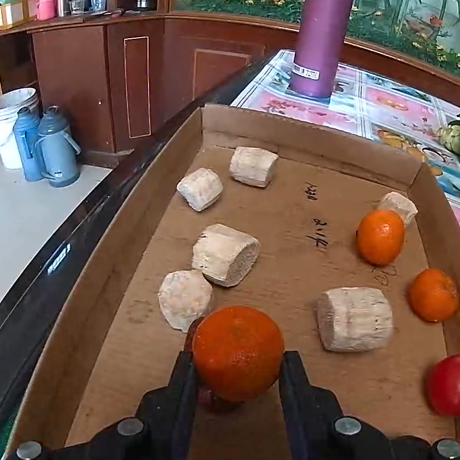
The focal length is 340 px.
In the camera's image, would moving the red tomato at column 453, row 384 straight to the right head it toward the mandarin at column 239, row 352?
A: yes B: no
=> B
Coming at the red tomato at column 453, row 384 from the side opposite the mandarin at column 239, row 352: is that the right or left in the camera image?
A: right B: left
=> A
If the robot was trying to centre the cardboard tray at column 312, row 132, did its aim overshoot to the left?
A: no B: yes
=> B
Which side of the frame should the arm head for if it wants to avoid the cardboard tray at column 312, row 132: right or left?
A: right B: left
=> B
